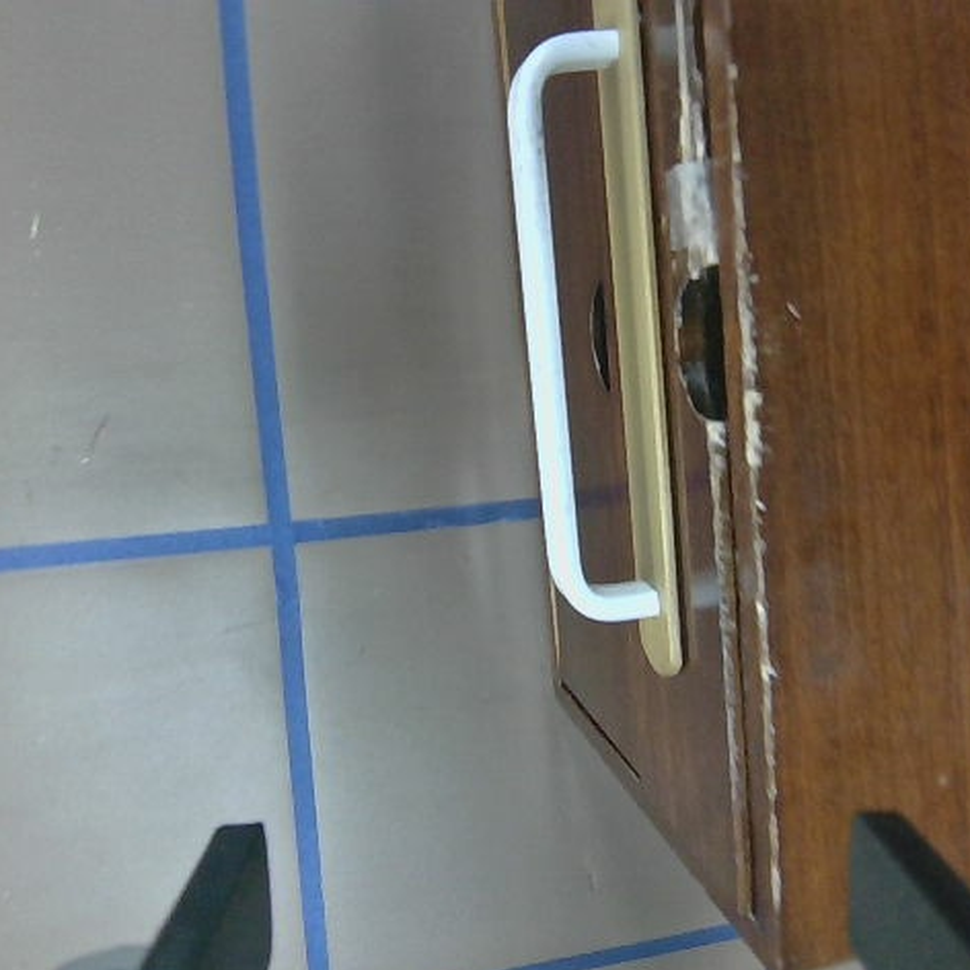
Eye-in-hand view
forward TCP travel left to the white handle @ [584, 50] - 12 cm
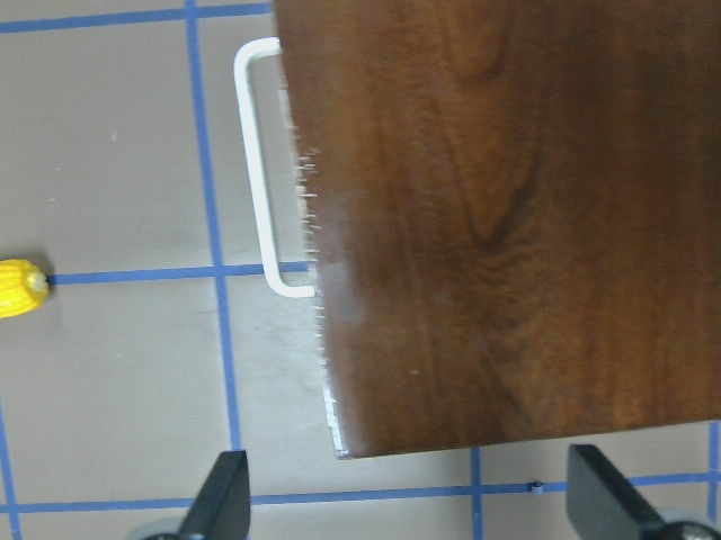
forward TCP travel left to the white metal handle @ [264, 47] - 19 cm
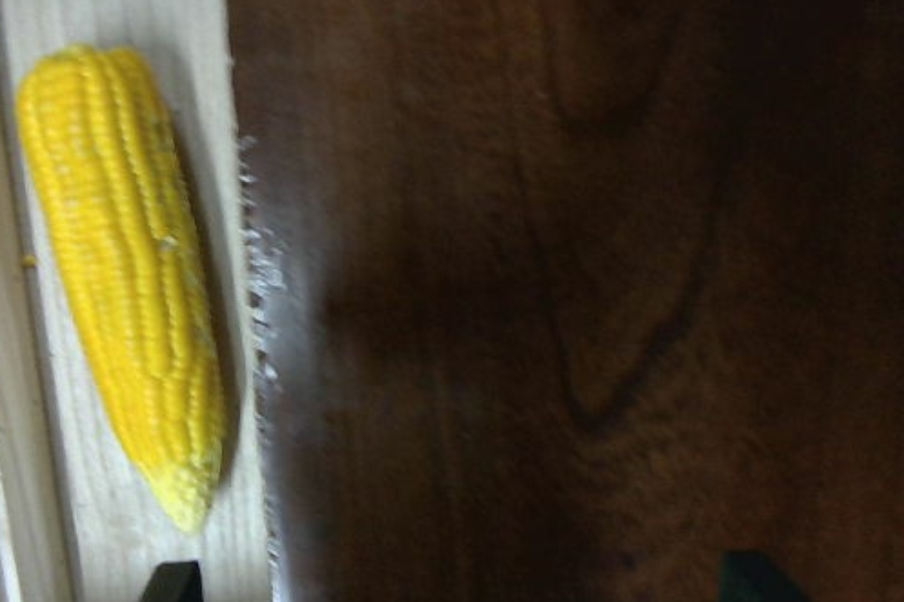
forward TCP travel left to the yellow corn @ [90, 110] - 13 cm
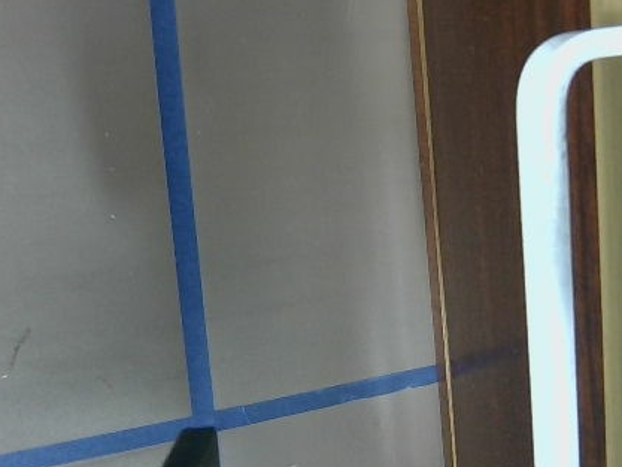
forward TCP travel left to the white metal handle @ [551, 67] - 2 cm
